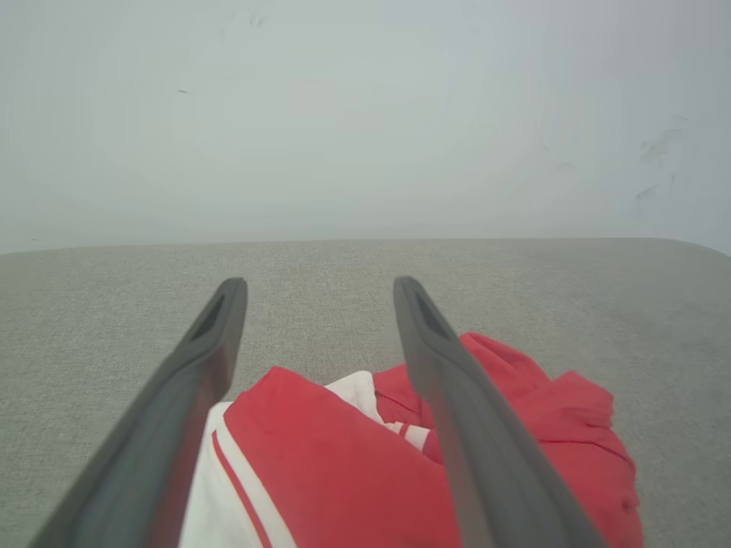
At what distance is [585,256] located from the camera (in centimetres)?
49.8

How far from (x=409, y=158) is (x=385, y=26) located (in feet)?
0.63

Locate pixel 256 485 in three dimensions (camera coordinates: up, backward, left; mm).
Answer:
(-106, -183, 54)

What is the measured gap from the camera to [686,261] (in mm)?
526

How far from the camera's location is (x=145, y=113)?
492 mm

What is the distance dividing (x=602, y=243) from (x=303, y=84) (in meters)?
0.49

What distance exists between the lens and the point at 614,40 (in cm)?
59.1

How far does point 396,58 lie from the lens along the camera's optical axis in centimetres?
53.2

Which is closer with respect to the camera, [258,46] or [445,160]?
[258,46]

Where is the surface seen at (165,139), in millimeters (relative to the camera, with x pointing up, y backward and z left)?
(197, -514, 293)

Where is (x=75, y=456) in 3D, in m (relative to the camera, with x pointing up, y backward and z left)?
(-0.106, -0.200, 0.167)

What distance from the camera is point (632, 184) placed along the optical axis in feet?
2.42

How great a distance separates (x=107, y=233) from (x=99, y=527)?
2.128 feet

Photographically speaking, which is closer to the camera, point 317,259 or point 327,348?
point 327,348

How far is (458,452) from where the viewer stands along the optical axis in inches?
2.65

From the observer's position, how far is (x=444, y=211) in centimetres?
67.7

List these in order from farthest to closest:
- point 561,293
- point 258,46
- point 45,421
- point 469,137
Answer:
point 469,137
point 258,46
point 561,293
point 45,421

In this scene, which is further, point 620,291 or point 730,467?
point 620,291

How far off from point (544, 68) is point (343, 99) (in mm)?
323

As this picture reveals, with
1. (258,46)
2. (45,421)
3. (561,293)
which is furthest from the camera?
(258,46)

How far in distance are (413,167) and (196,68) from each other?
1.170 ft

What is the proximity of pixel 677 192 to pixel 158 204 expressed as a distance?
38.43 inches

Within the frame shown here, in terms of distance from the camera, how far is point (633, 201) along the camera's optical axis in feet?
2.49
